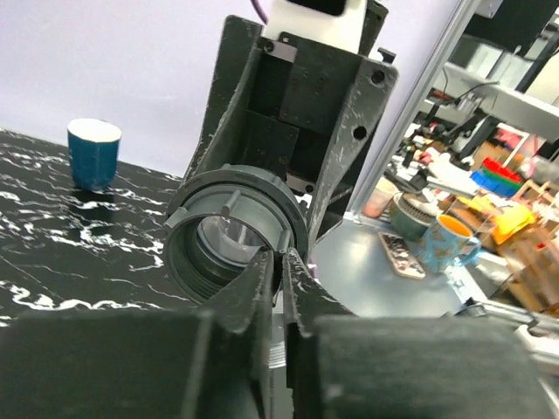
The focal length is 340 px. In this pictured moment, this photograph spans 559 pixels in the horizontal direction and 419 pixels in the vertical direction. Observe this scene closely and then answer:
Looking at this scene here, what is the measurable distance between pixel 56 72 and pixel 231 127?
71.3 cm

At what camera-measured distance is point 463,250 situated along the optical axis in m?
0.780

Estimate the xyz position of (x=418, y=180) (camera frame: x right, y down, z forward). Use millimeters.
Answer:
(429, -101, 1056)

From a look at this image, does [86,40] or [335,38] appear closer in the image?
[335,38]

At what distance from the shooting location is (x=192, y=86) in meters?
0.730

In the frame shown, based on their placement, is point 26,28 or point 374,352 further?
point 26,28

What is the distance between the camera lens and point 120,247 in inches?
21.39

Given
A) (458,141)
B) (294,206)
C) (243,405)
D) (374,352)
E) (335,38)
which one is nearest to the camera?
(374,352)

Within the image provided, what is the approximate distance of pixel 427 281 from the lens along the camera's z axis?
2.476 ft

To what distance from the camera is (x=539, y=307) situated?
86.66 inches

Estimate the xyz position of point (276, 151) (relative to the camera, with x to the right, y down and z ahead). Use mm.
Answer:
(-3, -41, 228)

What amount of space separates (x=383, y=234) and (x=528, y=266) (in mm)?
2142

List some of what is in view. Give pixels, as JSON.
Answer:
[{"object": "threaded ring", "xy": [234, 229]}]

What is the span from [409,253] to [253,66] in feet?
2.330

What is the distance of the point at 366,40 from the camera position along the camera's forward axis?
25.9cm

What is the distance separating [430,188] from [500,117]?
0.418 m

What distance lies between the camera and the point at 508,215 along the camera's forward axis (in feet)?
9.180

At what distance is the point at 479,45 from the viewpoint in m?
0.819
